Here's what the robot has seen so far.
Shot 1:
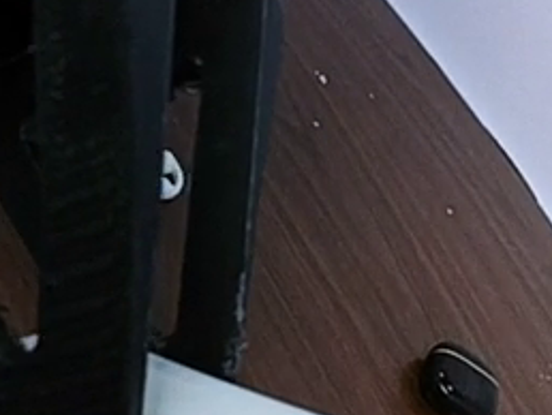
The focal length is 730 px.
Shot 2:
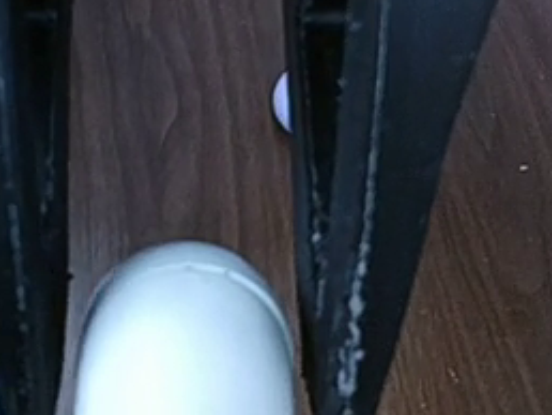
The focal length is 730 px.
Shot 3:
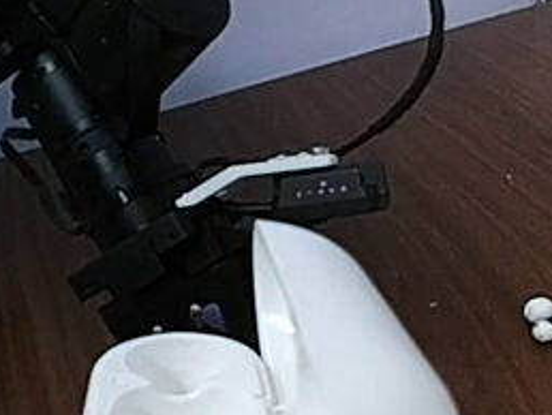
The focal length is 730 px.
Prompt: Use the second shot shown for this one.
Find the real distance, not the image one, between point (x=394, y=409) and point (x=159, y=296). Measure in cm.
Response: 28.5cm.

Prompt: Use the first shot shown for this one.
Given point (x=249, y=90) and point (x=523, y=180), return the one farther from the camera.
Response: Point (x=523, y=180).

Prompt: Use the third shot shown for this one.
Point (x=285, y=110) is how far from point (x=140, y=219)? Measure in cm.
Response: 37.9cm.

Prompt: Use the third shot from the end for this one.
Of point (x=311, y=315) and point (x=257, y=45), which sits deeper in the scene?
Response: Point (x=311, y=315).

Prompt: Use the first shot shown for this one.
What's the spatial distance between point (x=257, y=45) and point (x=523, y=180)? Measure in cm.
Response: 55.7cm.

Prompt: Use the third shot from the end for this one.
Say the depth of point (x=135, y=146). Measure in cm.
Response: 6.5cm.

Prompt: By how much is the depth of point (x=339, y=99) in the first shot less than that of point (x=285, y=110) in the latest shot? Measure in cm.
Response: 14.6cm.

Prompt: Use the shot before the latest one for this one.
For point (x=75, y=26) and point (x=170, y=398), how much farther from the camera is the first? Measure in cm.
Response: 37.3cm.

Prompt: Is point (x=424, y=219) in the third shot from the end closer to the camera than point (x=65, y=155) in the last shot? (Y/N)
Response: N.

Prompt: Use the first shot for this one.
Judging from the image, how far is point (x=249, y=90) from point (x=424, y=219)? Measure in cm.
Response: 40.9cm.

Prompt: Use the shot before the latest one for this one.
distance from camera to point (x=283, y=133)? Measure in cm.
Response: 40.6cm.

